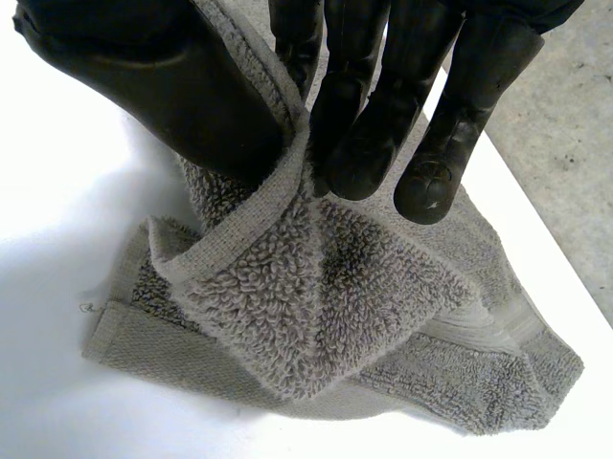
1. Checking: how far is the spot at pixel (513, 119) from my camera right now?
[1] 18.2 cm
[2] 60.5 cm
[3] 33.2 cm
[2]
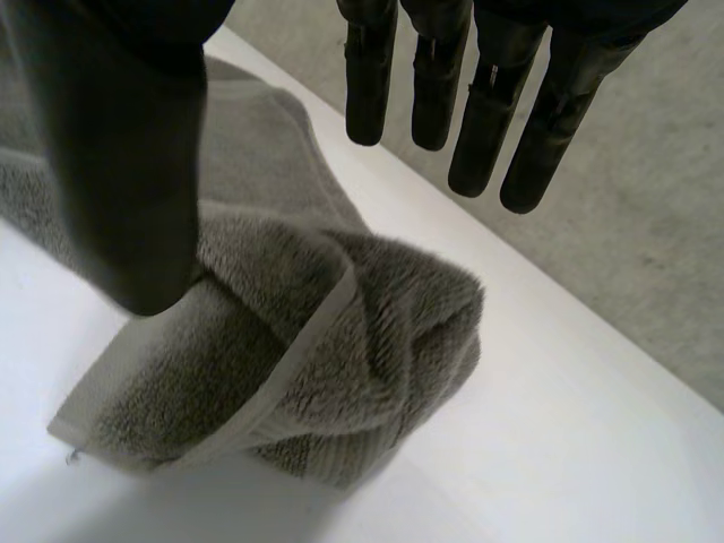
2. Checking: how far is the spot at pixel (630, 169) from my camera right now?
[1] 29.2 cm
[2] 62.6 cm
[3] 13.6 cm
[2]
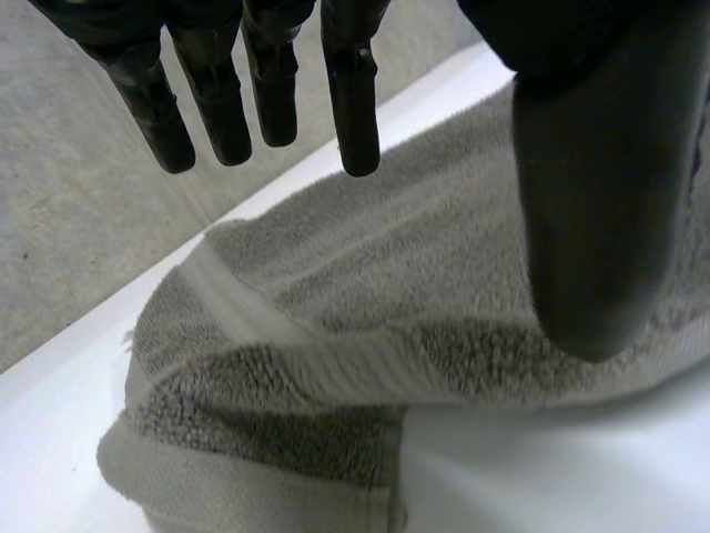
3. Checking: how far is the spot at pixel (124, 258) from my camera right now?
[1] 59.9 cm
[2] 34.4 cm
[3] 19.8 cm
[1]
